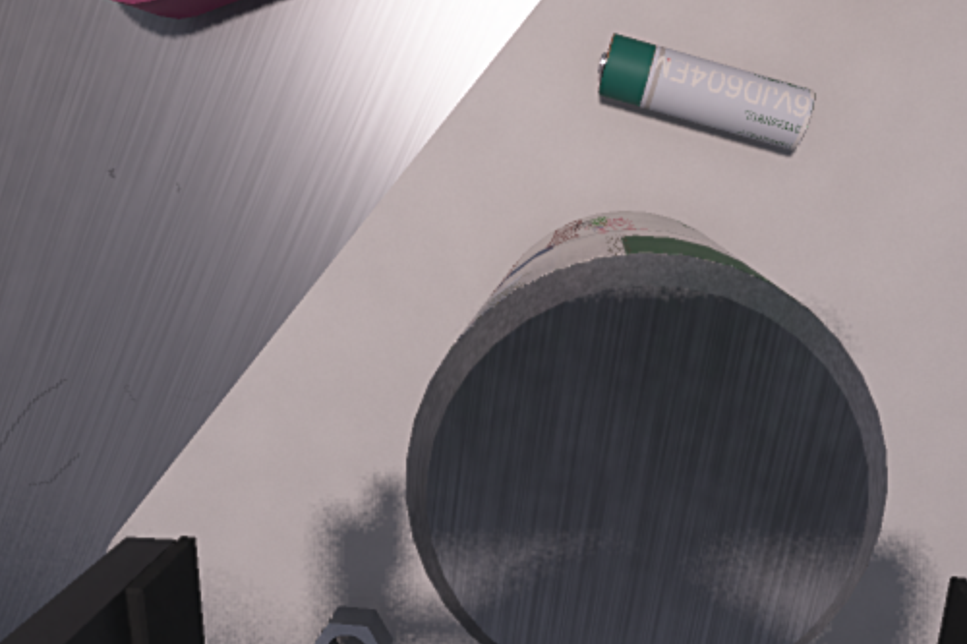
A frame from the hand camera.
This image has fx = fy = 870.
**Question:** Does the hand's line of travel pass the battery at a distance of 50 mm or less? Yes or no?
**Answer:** no

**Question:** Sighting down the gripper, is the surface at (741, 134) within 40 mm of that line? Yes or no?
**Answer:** no

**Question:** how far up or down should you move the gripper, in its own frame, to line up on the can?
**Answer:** 15 mm up

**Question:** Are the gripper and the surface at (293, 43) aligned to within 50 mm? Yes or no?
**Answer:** no

